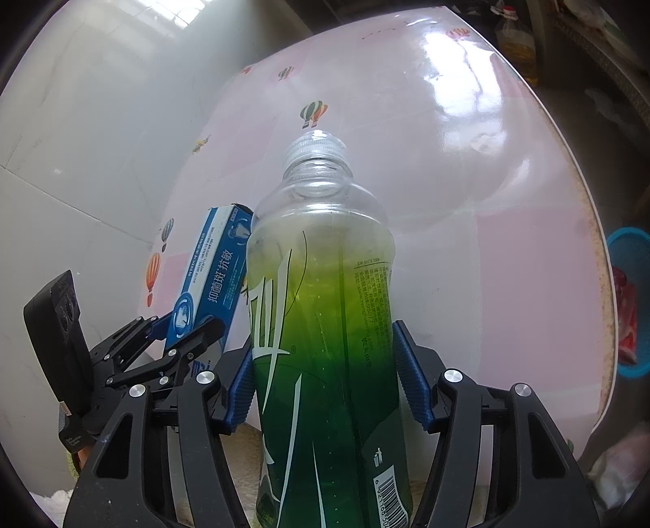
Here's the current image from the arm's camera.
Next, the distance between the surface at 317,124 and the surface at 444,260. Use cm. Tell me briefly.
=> The real-world distance between the surface at 317,124 and the surface at 444,260 is approximately 18.2 centimeters.
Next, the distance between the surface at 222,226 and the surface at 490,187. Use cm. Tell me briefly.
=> The real-world distance between the surface at 222,226 and the surface at 490,187 is approximately 19.0 centimeters.
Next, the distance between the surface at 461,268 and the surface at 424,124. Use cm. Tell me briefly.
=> The real-world distance between the surface at 461,268 and the surface at 424,124 is approximately 11.2 centimeters.
